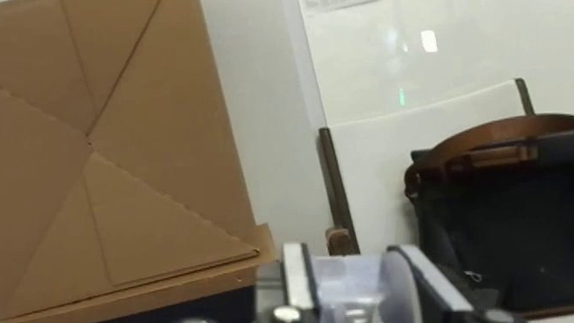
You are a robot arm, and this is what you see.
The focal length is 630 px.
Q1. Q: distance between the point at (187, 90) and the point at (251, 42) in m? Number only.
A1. 0.21

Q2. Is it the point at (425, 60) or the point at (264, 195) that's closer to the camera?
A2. point at (264, 195)

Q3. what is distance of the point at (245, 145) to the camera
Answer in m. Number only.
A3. 1.41

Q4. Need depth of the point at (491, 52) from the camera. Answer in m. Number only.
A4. 2.96

